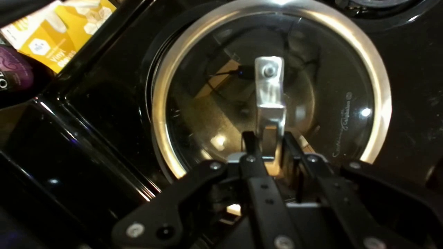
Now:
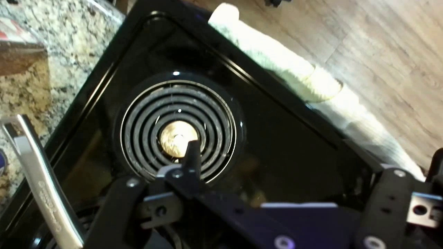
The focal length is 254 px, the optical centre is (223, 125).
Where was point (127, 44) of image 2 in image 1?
out of view
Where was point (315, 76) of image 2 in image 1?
out of view
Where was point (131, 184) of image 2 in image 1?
on the gripper
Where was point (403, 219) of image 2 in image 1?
on the gripper
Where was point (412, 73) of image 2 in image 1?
out of view
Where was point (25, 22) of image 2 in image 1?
out of view
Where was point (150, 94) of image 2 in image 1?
out of view
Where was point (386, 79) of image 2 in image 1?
out of view
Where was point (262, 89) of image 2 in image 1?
out of view
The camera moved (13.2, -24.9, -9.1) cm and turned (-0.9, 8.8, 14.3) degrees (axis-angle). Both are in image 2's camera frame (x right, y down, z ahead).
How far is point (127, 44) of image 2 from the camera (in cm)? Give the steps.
In image 1: out of view, so can't triangulate
Depth by eye ≈ 32.6 cm
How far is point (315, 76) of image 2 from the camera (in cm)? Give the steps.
In image 1: out of view, so can't triangulate
Depth by eye ≈ 44.7 cm
